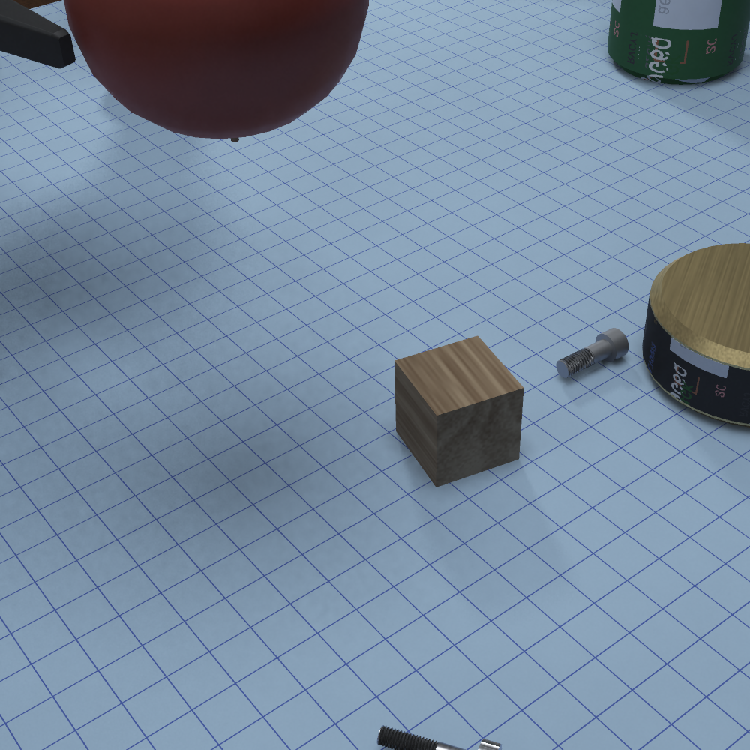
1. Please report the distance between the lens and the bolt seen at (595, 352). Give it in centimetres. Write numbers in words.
forty-eight centimetres
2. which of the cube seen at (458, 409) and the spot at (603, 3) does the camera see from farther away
the spot at (603, 3)
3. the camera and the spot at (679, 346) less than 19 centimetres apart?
no
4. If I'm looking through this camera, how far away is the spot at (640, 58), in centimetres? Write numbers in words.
sixty-eight centimetres
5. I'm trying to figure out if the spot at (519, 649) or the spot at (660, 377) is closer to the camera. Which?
the spot at (519, 649)
